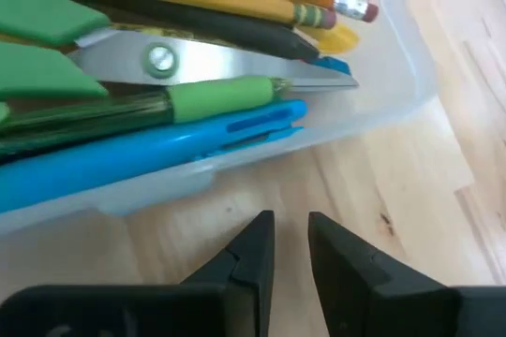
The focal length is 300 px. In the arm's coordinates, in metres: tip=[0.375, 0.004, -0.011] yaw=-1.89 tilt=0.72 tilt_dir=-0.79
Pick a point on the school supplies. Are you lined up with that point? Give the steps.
School supplies: pixel (150, 97)
Where the gripper would land if lowered vertically: (282, 224)
Offset right in the image ~ -0.051 m
Offset up in the image ~ 0.026 m
Image right, in the arm's axes = (cos(yaw), sin(yaw)) = (cos(-1.89), sin(-1.89)) = (-0.314, -0.949)
Image up, in the arm's axes = (-sin(yaw), cos(yaw)) = (0.949, -0.314)
Move = offset right * image right + offset up * image up = -0.051 * (-0.314, -0.949) + 0.026 * (0.949, -0.314) = (0.041, 0.040) m
New position = tip + move = (0.375, 0.004) + (0.041, 0.040) = (0.416, 0.044) m
Distance to move = sqrt(0.041**2 + 0.040**2) = 0.057 m
Lined up (within 0.02 m)? 0.057 >= 0.02, so no
